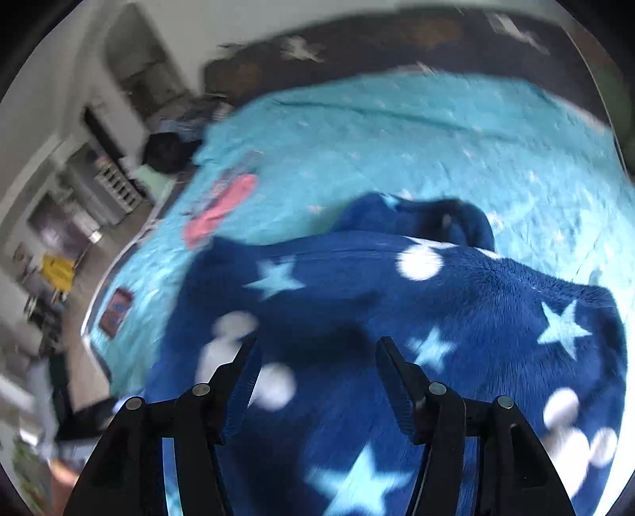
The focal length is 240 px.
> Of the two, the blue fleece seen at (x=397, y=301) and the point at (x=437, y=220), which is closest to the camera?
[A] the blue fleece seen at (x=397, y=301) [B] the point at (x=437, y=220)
A
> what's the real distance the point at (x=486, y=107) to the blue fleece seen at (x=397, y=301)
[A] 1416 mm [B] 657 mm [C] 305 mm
B
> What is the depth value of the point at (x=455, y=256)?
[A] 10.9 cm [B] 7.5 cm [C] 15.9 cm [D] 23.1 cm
C
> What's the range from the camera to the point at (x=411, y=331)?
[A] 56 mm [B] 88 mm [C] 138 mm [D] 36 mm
C
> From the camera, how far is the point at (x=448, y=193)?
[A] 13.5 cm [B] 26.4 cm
B
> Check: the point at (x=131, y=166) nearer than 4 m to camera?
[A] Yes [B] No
A
